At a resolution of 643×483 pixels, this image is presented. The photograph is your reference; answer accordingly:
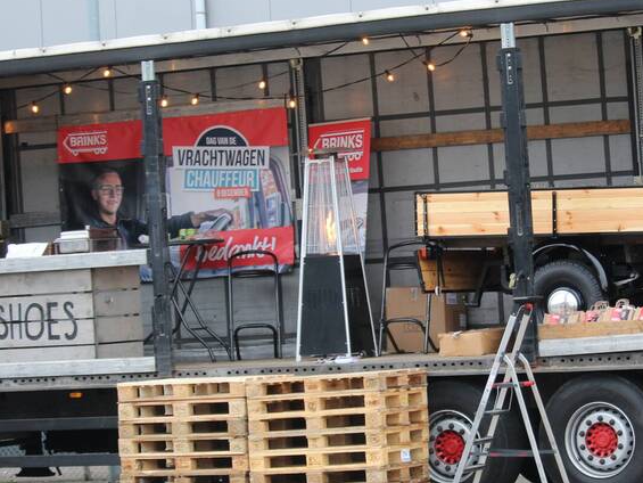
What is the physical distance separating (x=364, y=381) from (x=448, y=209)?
11.8ft

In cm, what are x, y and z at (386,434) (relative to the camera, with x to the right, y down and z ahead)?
(53, 158, 1338)

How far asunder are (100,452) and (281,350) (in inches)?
158

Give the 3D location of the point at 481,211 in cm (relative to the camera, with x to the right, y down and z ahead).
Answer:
(161, -30, 1642)

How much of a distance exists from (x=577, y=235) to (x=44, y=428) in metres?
5.50

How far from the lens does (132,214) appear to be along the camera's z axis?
2110 centimetres

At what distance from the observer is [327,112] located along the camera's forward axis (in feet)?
66.9

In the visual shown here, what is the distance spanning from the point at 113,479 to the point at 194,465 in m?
5.70

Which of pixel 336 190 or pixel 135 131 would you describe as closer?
pixel 336 190

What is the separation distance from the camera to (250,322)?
66.6ft

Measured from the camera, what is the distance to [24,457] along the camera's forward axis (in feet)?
51.4

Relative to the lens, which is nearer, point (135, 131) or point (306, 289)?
point (306, 289)

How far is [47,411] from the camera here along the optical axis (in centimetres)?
1585

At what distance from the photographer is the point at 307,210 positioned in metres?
16.8

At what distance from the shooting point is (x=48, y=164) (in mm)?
21833

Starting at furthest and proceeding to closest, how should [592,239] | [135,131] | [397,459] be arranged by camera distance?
[135,131] → [592,239] → [397,459]

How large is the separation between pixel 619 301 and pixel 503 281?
2969mm

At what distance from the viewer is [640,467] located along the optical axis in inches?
517

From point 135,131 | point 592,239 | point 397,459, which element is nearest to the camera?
point 397,459

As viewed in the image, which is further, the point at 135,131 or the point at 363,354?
the point at 135,131

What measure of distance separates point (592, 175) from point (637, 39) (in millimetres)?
1662

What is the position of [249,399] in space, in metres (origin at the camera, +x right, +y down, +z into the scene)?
(-0.61, 1.33, 13.86)

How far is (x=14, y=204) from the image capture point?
72.0 ft
